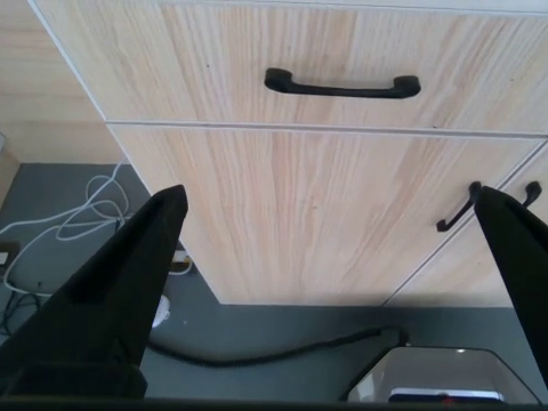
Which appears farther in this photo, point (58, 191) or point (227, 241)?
point (58, 191)

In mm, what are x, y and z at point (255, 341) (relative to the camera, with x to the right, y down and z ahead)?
(-43, 327, 909)

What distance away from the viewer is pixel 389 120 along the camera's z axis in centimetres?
33.3

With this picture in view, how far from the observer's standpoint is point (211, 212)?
498mm

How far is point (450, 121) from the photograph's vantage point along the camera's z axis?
1.076 feet

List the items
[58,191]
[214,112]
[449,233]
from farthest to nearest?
[58,191] > [449,233] > [214,112]

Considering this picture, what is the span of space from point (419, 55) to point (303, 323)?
0.766 m

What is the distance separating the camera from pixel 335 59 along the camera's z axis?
0.278m

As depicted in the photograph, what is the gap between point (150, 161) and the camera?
1.317ft

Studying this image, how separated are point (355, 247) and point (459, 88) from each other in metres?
0.335

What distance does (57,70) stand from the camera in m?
0.851

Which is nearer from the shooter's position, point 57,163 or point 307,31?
point 307,31

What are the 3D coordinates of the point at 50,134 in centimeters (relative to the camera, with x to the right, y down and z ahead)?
(-57.6, -18.5, 103.8)

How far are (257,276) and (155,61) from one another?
1.651 feet

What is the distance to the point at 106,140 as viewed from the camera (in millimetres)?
1060

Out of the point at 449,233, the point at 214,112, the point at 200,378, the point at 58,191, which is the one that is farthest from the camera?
the point at 58,191

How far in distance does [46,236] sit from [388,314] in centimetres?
91.1

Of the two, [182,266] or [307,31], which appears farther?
[182,266]

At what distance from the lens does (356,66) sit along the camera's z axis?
282 mm

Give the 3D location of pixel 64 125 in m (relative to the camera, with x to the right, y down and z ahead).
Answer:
(-0.524, -0.203, 1.004)

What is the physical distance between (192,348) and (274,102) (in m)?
0.750

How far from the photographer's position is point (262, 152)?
1.254 feet

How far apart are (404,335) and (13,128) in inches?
43.70
